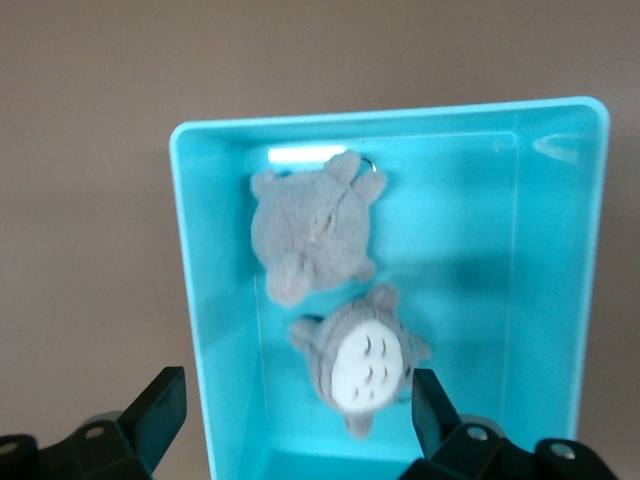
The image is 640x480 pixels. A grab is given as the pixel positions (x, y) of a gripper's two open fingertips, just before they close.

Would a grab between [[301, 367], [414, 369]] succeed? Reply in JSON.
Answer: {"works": true}

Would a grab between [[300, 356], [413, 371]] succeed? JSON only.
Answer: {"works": true}

